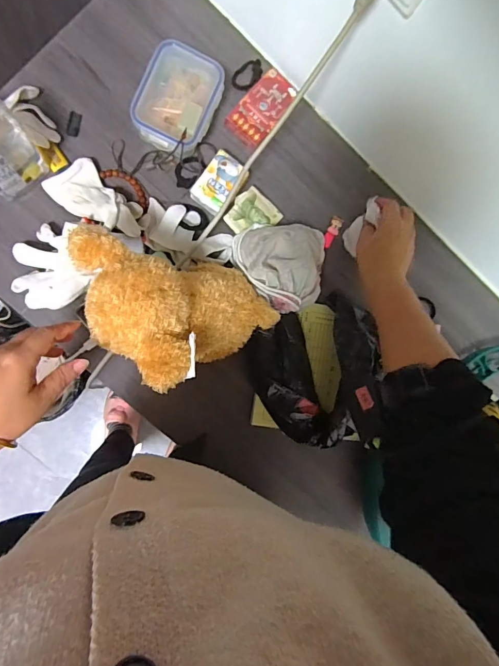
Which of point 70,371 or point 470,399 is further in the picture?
point 70,371

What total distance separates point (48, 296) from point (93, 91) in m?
0.295

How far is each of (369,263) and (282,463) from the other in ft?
1.035

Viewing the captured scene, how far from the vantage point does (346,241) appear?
0.616m

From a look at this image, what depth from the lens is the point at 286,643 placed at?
16.8 cm

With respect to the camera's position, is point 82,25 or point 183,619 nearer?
point 183,619

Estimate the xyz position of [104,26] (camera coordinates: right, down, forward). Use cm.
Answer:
(-20.3, -42.9, 58.0)

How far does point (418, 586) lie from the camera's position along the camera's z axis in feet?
0.651

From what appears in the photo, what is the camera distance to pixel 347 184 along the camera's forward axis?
638mm

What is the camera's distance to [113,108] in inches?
22.53

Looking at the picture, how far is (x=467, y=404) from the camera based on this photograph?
33.6 centimetres

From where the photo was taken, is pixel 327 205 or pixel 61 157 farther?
pixel 327 205

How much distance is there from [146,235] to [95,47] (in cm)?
27.4

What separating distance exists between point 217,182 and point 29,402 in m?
0.383

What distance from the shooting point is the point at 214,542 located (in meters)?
0.223

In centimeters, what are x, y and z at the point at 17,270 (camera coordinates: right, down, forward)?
(-31.9, -8.5, 54.4)

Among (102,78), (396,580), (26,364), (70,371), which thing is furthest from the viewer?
(102,78)

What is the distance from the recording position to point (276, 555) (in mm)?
214

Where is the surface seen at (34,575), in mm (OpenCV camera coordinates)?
(-116, 131, 205)

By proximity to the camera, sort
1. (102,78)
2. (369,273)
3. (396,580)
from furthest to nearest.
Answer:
(102,78), (369,273), (396,580)

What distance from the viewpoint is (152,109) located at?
0.545 metres

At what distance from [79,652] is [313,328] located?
486 millimetres

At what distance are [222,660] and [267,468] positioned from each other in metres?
0.442
